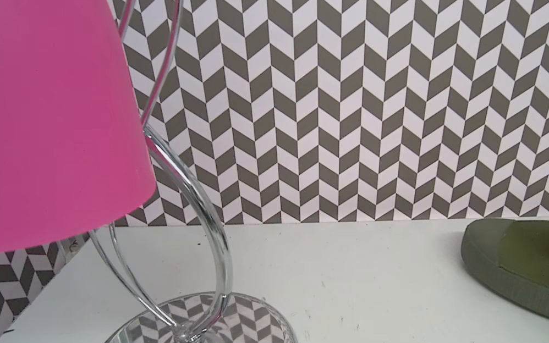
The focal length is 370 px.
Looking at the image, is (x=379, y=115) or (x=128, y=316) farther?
(x=379, y=115)

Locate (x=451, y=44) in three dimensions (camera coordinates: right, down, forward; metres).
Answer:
(0.204, -0.132, 0.434)

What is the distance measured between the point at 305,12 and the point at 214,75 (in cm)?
11.9

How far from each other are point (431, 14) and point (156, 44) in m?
0.30

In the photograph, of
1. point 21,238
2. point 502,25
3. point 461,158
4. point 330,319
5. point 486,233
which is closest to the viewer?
point 21,238

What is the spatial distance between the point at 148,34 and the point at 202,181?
0.538 feet

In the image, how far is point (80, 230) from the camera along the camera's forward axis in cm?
13.3

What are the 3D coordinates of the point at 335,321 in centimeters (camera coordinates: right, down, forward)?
(5.3, 12.3, 30.1)

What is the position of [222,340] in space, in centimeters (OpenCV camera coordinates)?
(-3.8, 11.9, 26.3)

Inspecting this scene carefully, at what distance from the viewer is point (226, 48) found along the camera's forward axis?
445 millimetres

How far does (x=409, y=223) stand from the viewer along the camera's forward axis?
18.35 inches

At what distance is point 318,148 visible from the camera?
47.7 centimetres

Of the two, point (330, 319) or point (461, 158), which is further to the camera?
point (461, 158)

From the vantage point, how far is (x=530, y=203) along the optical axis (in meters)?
0.49

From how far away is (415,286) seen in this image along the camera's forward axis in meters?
0.34

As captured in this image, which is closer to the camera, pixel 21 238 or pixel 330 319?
pixel 21 238

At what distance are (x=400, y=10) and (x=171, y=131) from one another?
293mm

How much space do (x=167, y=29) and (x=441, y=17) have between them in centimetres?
30.1

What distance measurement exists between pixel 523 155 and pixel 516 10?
0.536ft

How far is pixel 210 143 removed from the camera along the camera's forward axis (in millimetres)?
479

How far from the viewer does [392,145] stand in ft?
1.54

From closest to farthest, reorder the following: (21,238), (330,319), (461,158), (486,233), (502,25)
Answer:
(21,238), (330,319), (486,233), (502,25), (461,158)

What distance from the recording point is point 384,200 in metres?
0.49
